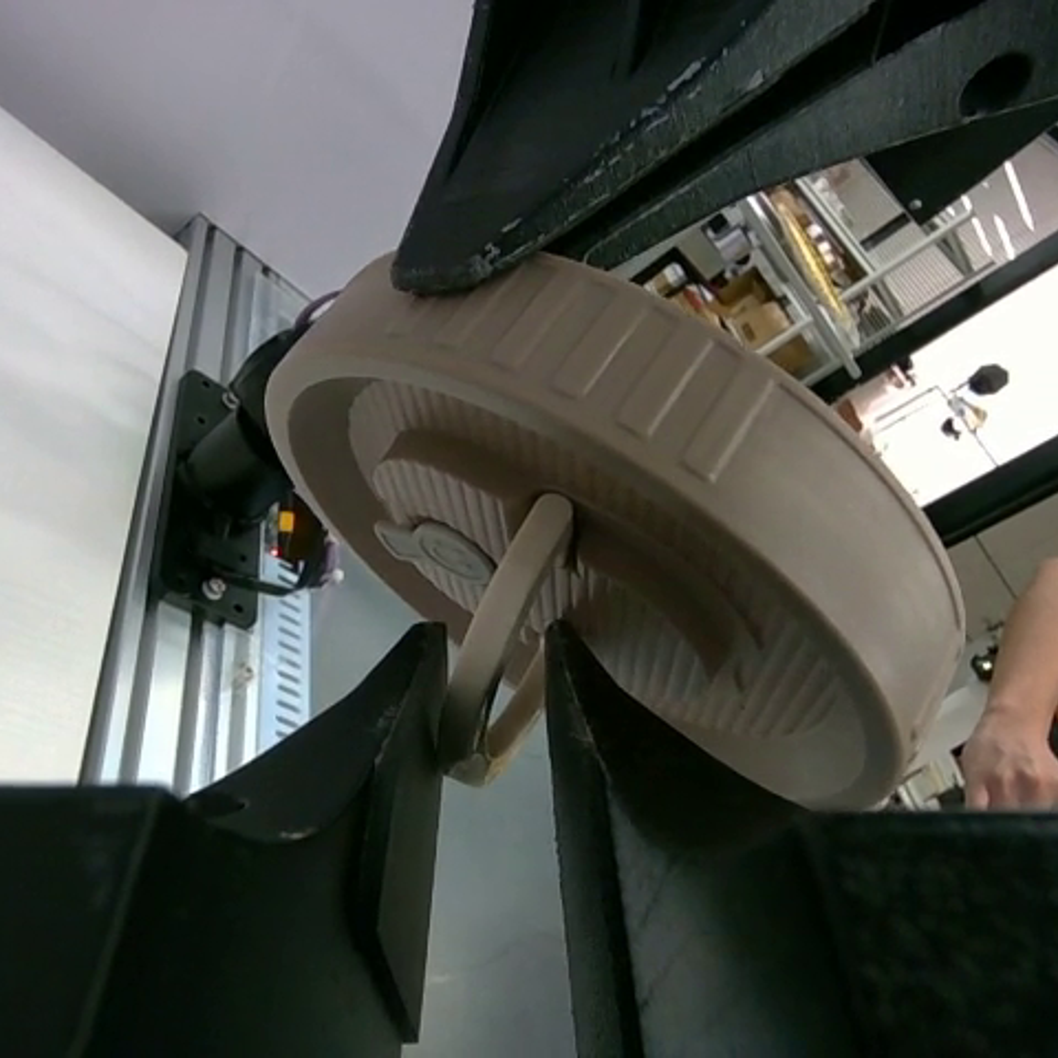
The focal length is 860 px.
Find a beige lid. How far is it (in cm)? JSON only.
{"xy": [752, 578], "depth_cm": 9.5}
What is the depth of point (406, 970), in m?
0.081
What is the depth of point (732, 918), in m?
0.035
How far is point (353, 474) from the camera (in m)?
0.157
